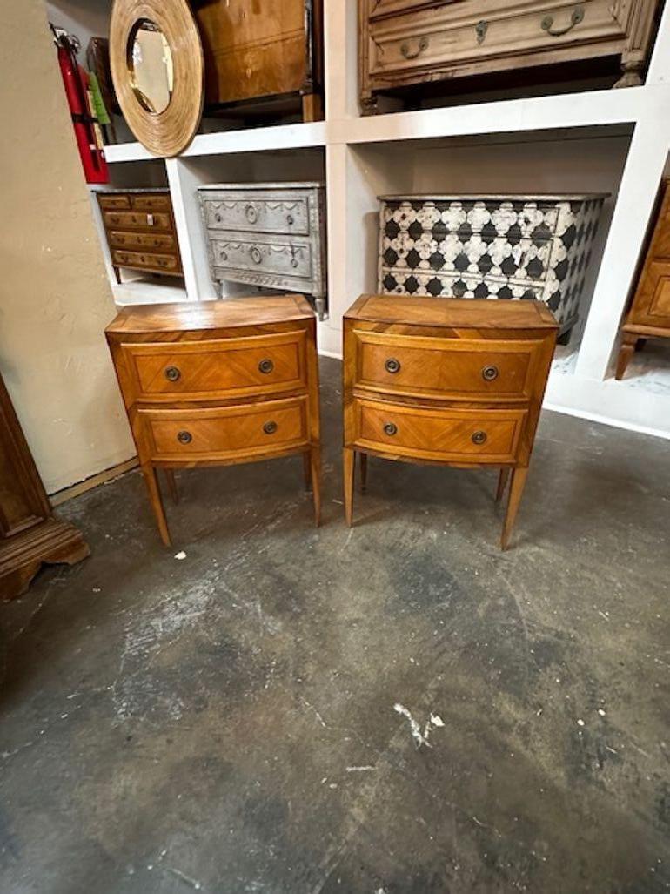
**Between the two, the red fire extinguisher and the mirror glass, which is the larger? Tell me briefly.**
Probably the red fire extinguisher.

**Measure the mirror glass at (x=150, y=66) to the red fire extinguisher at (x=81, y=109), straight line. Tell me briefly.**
Estimated: 1.0 feet.

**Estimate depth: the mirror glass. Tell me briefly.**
6.0 feet, roughly.

